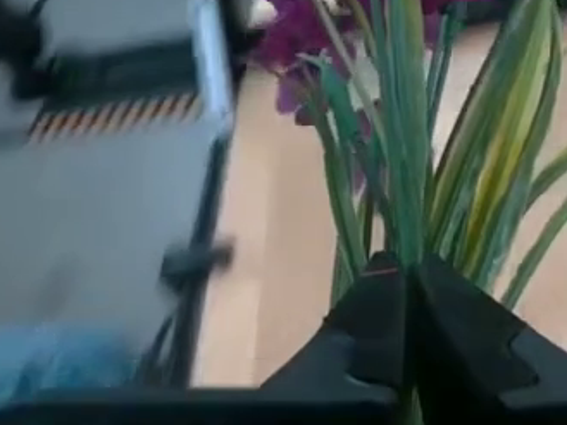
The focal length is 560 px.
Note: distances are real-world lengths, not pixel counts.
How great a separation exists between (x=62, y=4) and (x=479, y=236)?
10.643 ft

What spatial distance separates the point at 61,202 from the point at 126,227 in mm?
310

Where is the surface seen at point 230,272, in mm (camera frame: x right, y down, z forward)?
(-40, 47, 453)

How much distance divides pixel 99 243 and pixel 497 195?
1745 millimetres

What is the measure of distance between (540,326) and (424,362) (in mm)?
306

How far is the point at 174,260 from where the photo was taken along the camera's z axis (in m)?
0.466

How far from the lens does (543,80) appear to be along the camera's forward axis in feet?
0.417

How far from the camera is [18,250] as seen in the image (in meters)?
1.835

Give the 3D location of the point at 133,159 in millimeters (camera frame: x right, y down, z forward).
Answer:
(-502, -186, 1982)

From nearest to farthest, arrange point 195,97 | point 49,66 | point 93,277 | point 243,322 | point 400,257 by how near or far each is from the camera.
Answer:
point 400,257 < point 243,322 < point 195,97 < point 49,66 < point 93,277

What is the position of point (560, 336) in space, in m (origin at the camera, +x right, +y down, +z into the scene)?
(0.179, 0.081, 0.343)

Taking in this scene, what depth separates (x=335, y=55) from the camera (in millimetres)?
142

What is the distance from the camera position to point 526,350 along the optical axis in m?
0.065

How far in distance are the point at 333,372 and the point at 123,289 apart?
1624 mm

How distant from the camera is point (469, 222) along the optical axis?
118mm

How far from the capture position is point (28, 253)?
1816mm

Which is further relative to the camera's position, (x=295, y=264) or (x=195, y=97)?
(x=195, y=97)

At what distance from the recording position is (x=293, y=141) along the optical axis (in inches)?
21.00

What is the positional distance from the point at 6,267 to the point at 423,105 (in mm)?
1889

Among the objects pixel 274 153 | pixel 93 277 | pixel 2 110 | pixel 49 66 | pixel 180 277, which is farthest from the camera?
pixel 2 110

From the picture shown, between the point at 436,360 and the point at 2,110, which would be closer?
the point at 436,360

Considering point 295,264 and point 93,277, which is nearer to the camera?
point 295,264

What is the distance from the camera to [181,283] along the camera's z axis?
0.460m
